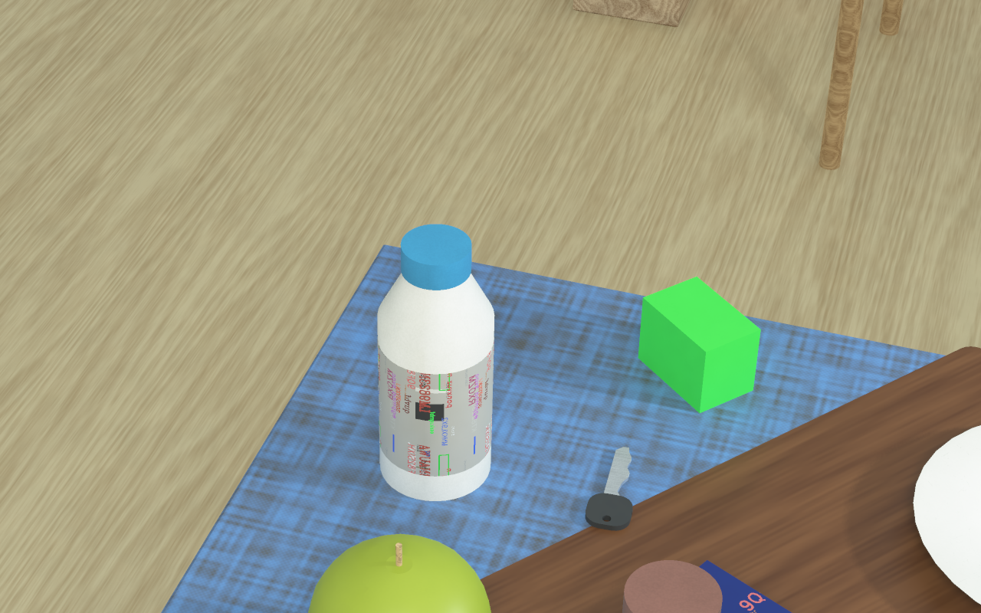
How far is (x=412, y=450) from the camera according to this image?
0.907m

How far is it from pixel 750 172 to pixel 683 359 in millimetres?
1755

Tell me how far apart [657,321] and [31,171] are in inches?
71.83

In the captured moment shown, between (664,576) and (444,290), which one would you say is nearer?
(664,576)

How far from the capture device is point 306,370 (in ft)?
7.723

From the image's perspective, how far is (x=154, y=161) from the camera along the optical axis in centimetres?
269.1

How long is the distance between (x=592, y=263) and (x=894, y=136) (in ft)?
1.689

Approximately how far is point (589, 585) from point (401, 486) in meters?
0.100

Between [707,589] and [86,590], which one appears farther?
[86,590]

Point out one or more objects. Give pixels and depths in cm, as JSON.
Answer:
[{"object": "block", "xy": [698, 344], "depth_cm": 95.7}, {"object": "bottle", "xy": [435, 369], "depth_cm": 87.7}]

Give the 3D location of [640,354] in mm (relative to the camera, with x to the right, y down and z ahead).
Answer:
(73, 23, 1005)

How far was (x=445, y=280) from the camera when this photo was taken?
33.94 inches

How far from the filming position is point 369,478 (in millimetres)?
934

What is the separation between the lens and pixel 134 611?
2048 millimetres

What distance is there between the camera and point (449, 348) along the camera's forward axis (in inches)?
34.32

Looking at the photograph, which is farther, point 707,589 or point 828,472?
point 828,472

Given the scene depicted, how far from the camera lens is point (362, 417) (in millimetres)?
968

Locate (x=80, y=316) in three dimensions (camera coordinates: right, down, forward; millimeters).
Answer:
(-483, 11, 2426)
